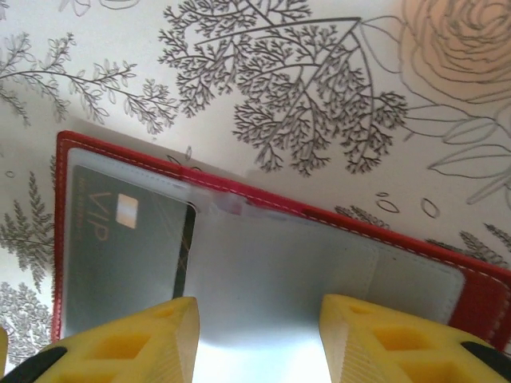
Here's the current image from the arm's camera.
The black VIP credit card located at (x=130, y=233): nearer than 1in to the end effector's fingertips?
no
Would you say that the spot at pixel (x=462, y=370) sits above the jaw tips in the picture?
no
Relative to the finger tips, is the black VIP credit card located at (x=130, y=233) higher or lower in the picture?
higher
